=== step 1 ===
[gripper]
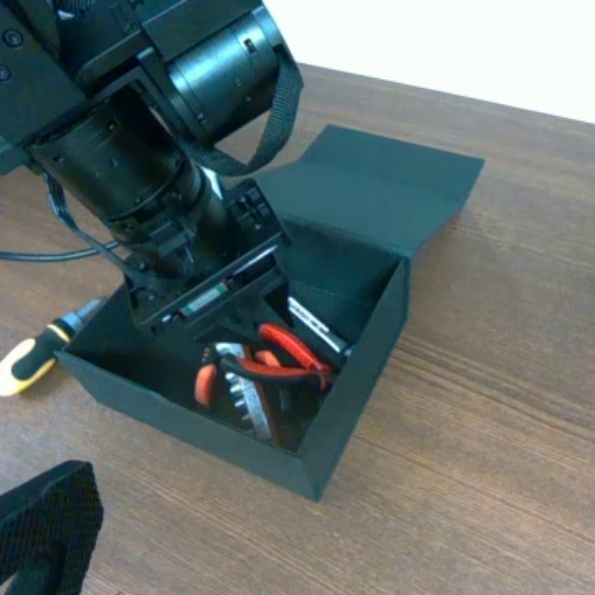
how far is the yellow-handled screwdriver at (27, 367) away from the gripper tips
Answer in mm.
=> ~437 millimeters
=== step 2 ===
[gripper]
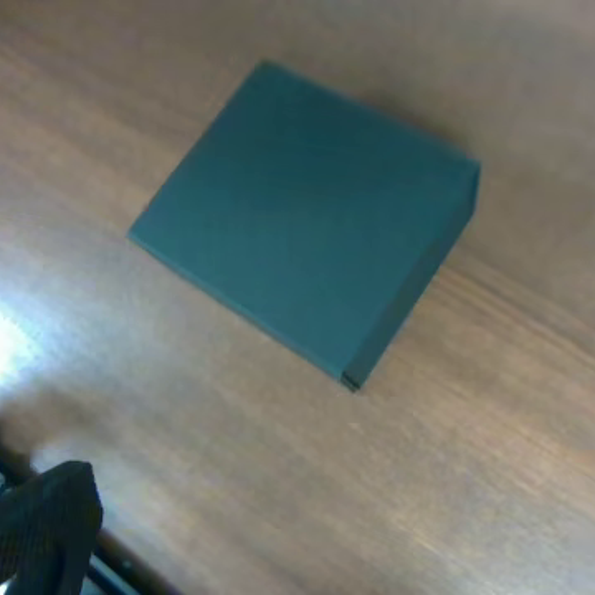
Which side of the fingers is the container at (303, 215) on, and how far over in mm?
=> 40 millimeters to the left
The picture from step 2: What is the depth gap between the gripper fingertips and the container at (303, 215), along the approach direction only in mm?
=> ~309 millimeters
